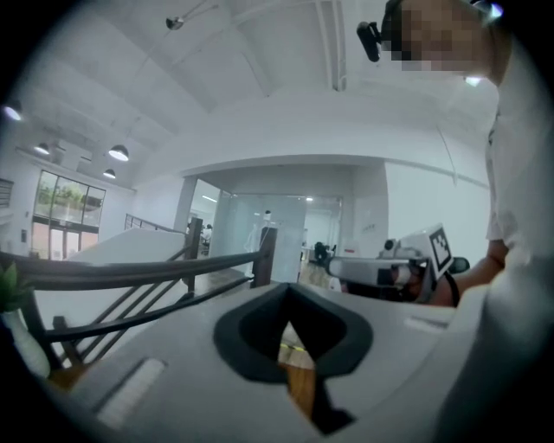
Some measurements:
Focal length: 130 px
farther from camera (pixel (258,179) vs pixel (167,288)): pixel (258,179)
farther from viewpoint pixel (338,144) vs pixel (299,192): pixel (299,192)
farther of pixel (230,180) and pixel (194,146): pixel (230,180)
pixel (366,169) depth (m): 2.02
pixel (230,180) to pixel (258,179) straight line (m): 1.00
